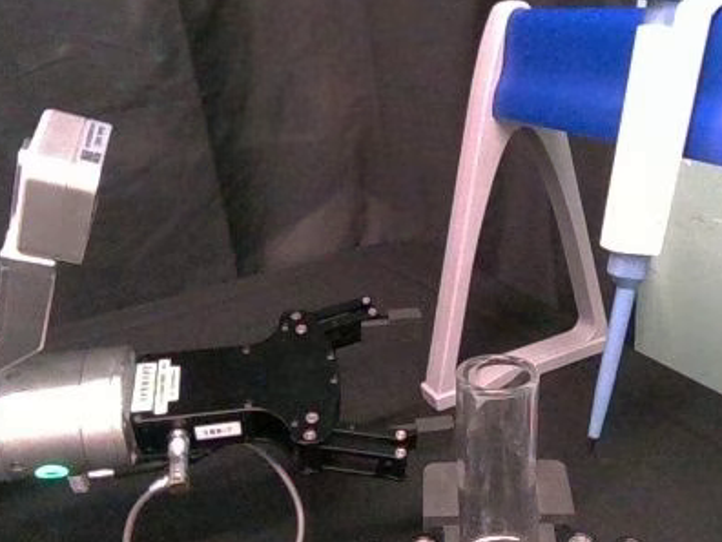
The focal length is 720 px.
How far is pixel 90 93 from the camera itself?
0.678m

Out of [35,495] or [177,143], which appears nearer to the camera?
[35,495]

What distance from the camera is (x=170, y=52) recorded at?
27.28 inches

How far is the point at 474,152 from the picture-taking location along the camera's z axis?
47.2 cm

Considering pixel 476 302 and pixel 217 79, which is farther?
pixel 217 79

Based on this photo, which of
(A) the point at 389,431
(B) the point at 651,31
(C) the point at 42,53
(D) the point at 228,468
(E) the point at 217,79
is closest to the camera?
(B) the point at 651,31

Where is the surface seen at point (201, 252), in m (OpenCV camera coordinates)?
(-0.164, -0.019, 0.771)

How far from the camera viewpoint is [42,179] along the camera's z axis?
252mm

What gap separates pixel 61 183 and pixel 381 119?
0.576 m

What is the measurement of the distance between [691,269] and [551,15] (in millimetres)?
551

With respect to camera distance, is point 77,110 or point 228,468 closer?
point 228,468

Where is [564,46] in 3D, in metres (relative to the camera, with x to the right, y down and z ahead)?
(0.116, -0.128, 0.397)

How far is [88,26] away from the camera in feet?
2.159

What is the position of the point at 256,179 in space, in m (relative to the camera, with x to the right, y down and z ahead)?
(-0.109, -0.097, 0.774)

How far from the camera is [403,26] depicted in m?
0.765

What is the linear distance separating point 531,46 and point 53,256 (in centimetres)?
29.4

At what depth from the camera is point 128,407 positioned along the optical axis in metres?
0.339

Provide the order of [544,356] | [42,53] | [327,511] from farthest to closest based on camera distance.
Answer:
[42,53], [544,356], [327,511]

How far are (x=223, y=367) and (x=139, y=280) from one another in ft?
1.404

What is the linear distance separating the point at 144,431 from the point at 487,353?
0.338 m

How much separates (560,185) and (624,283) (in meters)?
0.188

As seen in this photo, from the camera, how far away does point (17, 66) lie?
65.0cm

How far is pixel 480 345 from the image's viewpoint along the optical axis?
60.5cm
